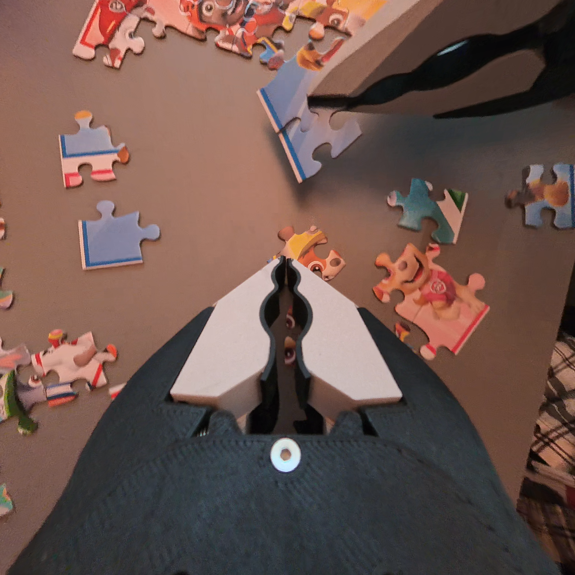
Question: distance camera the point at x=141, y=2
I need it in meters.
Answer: About 0.16 m from the camera.

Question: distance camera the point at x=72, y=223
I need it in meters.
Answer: About 0.16 m from the camera.

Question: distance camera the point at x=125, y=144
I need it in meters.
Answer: About 0.16 m from the camera.

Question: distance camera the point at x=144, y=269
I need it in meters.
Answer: About 0.15 m from the camera.

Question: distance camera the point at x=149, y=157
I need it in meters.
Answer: About 0.16 m from the camera.

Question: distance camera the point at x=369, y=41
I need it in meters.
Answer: About 0.10 m from the camera.

